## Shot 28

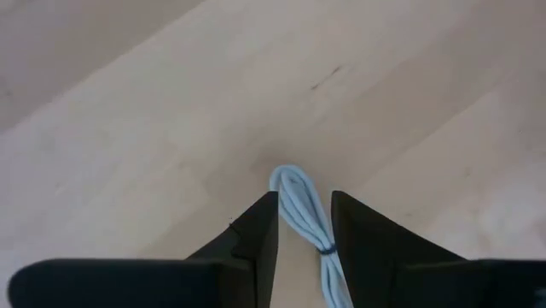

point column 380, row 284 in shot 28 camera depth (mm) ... 59
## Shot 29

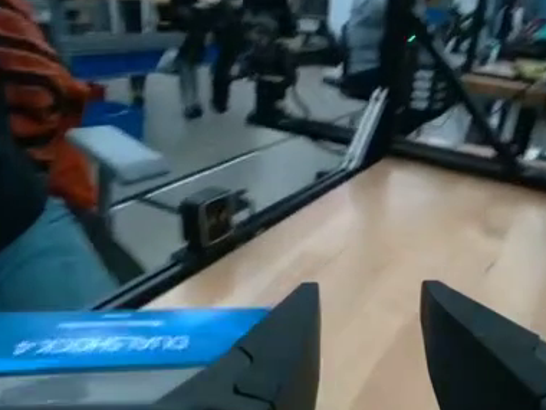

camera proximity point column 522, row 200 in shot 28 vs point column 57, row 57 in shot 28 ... point column 57, row 57 in shot 28
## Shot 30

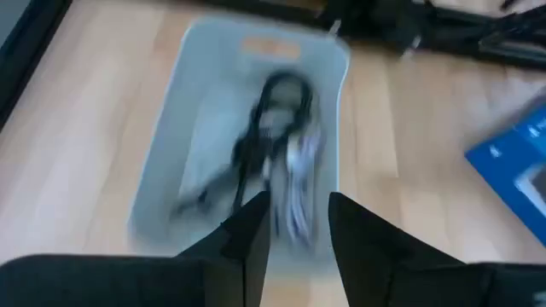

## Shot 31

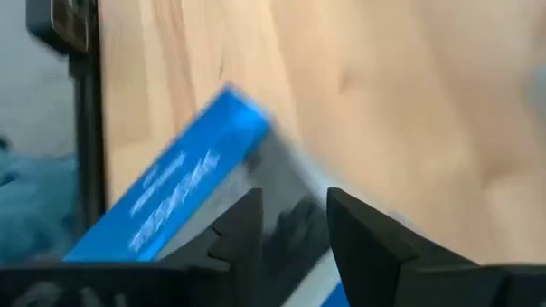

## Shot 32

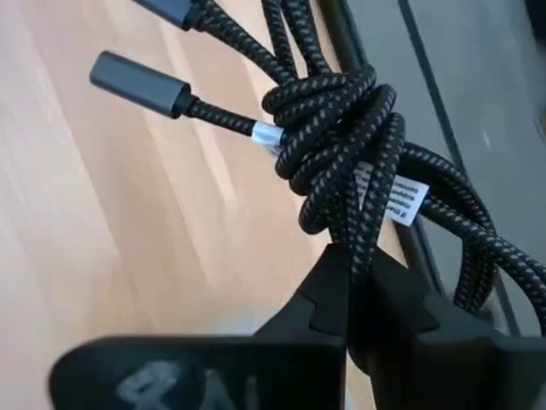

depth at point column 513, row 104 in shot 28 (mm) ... 186
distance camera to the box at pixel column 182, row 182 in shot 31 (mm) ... 201
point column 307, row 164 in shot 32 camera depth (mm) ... 108
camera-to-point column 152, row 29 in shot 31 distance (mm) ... 320
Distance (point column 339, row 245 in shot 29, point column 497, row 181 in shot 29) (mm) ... 366
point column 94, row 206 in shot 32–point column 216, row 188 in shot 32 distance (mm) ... 89
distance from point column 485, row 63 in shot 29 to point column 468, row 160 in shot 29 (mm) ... 1800
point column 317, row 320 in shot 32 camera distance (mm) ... 64
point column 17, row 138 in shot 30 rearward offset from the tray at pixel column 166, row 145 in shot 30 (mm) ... 33
